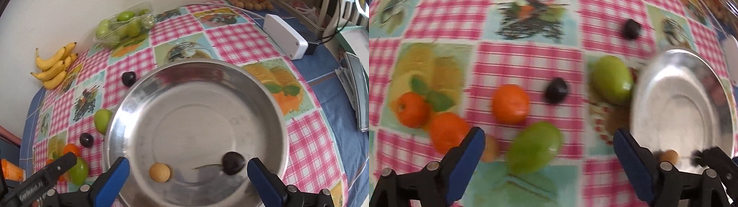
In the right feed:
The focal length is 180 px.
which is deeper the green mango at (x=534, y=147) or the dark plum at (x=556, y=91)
My answer is the dark plum.
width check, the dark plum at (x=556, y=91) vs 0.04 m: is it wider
nope
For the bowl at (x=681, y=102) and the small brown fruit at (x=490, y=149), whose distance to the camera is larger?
The bowl sits farther back.
